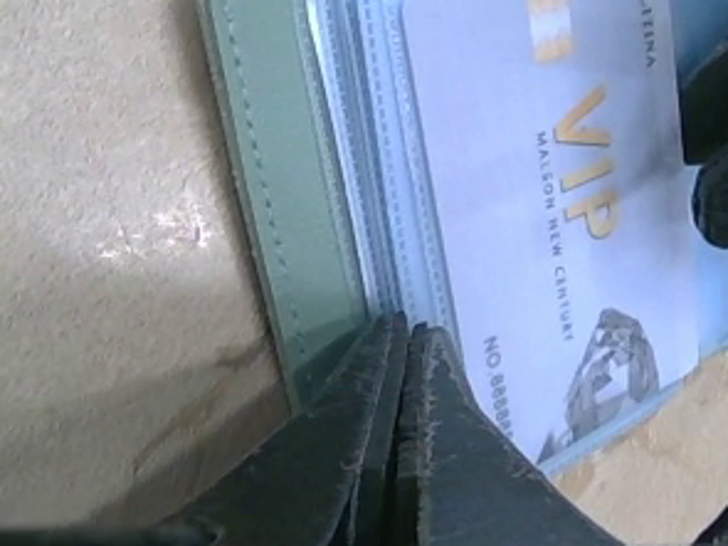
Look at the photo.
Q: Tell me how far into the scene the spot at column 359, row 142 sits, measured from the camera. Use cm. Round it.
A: 14 cm.
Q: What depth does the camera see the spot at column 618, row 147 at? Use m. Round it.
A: 0.16 m.
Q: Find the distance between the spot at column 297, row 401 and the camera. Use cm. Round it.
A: 15 cm.
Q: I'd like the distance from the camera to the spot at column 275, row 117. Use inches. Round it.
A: 5 in.
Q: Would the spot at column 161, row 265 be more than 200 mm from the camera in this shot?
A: Nope.
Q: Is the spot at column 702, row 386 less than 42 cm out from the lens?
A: Yep.
